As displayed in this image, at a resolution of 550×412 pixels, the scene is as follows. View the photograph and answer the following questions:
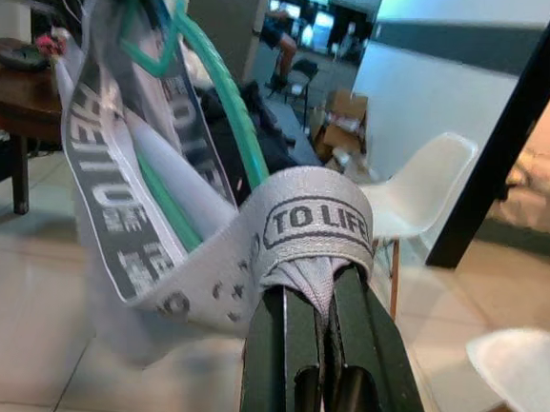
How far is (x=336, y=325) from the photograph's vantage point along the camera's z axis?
7.6cm

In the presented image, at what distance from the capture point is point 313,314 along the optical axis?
76 mm

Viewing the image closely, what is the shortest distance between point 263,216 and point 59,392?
111.2cm

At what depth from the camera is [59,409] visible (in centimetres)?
93.3

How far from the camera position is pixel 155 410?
3.164ft

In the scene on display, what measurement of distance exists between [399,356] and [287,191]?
44 mm

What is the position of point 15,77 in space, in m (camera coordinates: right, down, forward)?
(-0.630, -0.313, 0.933)

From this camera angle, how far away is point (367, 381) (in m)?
0.068

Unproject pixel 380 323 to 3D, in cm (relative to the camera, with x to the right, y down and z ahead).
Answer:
(2.2, 2.4, 7.9)

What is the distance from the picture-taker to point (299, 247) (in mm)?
87

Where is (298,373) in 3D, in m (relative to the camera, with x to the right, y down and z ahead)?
(0.004, 0.029, 0.068)

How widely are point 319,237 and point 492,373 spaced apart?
3.075ft

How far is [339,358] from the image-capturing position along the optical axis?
72 millimetres

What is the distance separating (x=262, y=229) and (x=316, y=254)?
0.017 meters

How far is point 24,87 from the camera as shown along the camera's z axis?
0.908 metres

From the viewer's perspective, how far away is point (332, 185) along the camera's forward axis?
3.82 inches

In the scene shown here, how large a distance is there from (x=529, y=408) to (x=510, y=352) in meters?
0.136
